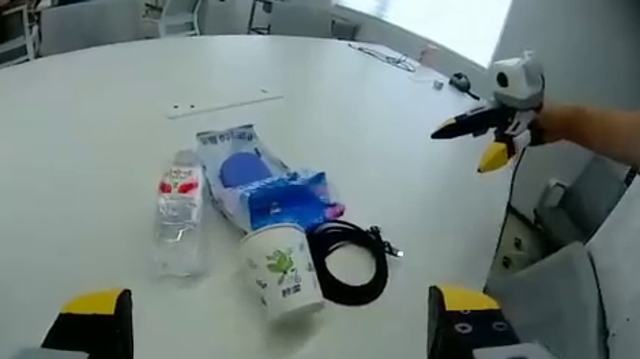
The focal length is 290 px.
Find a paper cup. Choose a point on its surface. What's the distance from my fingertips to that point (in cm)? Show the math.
Where the fingertips would meet: pixel (274, 276), depth ≈ 12.4 cm
Paper cup: pixel (277, 257), depth ≈ 24.3 cm
Ahead = object depth - fingertip depth = 24.3 - 12.4 = 11.9 cm
Right of the fingertips ≈ -0.1 cm
Down from the fingertips ≈ 3.0 cm
Straight-line distance = √(ahead² + right² + down²) = √(11.9² + (-0.1)² + 3.0²) = 12.3 cm
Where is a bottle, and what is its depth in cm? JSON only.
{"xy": [180, 257], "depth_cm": 26.0}
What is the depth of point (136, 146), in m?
0.416
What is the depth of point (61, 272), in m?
0.221
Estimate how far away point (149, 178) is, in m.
0.366
